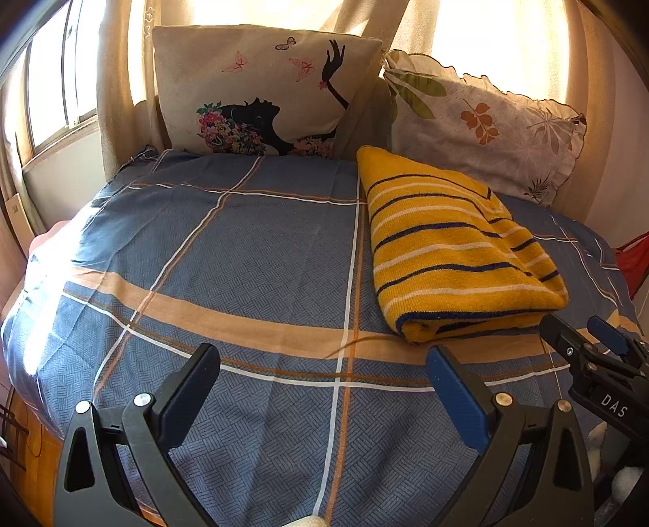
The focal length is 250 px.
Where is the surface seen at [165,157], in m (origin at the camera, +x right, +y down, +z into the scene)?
(-0.315, -0.229, 0.385)

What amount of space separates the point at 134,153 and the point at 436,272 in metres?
0.651

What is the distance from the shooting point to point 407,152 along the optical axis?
42.2 centimetres

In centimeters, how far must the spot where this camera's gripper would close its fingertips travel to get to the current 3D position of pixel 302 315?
6.4

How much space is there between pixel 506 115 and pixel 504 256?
13.78 inches

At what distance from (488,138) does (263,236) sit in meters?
0.428

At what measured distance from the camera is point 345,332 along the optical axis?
0.588 feet

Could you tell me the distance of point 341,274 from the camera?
0.737 feet

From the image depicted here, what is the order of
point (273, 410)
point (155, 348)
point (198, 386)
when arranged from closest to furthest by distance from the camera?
point (198, 386) < point (273, 410) < point (155, 348)

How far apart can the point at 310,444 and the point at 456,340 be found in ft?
0.454

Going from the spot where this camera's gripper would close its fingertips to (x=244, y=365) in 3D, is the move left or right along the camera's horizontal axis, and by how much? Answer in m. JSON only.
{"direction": "left", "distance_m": 0.054}

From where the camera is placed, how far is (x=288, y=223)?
28.0cm

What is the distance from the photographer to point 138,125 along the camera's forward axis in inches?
15.60

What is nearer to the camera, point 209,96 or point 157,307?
point 157,307

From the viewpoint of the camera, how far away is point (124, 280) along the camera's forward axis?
0.661ft

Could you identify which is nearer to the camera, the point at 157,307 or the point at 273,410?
the point at 273,410

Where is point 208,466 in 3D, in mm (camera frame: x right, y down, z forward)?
(-68, 115, 103)

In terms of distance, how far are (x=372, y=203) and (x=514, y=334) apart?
0.197 m

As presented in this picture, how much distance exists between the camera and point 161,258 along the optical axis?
0.230m

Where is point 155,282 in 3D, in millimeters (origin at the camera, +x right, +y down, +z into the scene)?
(-166, 9, 206)

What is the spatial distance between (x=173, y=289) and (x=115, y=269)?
3.85 inches

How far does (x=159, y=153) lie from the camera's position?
0.457 m

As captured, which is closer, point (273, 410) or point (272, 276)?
point (273, 410)

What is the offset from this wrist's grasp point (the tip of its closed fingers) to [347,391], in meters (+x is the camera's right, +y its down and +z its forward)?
(0.015, 0.040, 0.014)

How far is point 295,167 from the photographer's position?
386 mm

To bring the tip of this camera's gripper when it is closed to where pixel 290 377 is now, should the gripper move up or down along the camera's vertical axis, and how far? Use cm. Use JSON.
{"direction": "down", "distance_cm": 3.4}

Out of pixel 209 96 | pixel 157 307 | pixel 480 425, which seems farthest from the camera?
pixel 209 96
